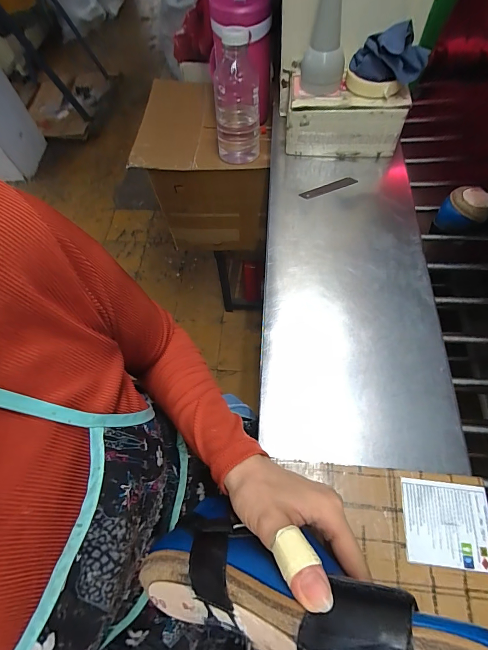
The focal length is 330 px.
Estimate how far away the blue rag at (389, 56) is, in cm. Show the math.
Edge pixels: (353, 55), (429, 54)
True span ~ 11.4 cm
Span in the image = sqrt((429 - 353)**2 + (55 - 54)**2) = 76 px
Depth = focal length * true span / span in the image = 330 * 11.4 / 76 = 49.5 cm
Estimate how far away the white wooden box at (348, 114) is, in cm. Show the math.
Edge pixels: (286, 113), (408, 113)
True span ~ 21.6 cm
Span in the image = 408 - 286 = 122 px
Depth = focal length * true span / span in the image = 330 * 21.6 / 122 = 58.4 cm
